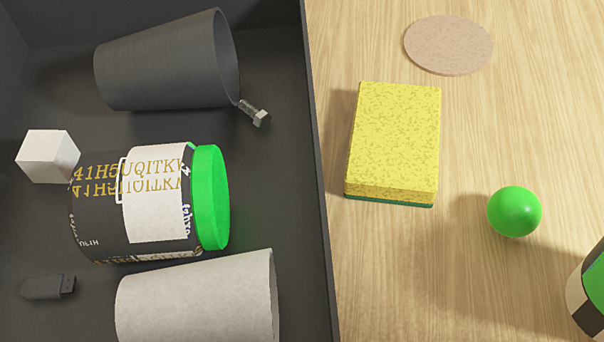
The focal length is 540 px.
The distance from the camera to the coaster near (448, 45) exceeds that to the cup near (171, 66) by 9.6 centimeters.
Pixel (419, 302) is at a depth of 39.3 centimeters.
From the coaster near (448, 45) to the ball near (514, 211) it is 21.5 centimeters.
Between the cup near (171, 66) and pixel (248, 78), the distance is 10.3 centimeters.
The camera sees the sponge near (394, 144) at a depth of 44.3 centimeters.
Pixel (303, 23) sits 46.5 centimeters from the camera.
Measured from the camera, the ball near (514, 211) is 39.1 centimeters away.
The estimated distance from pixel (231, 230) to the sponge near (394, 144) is 15.1 centimeters.
